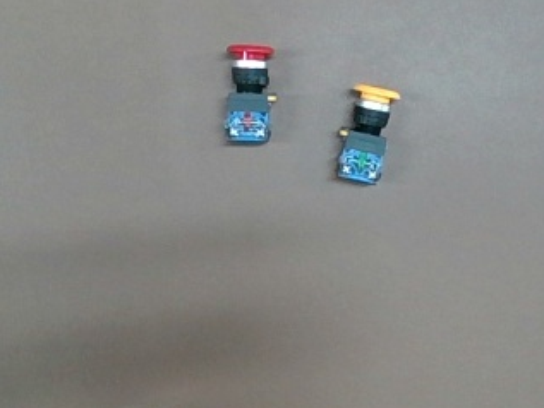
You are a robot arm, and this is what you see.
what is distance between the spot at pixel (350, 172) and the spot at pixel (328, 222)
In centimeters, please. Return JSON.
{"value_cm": 5.3}
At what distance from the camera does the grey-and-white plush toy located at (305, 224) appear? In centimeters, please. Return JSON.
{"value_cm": null}
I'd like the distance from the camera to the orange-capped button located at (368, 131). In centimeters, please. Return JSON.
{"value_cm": 53.9}
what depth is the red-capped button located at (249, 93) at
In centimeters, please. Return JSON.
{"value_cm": 54.1}
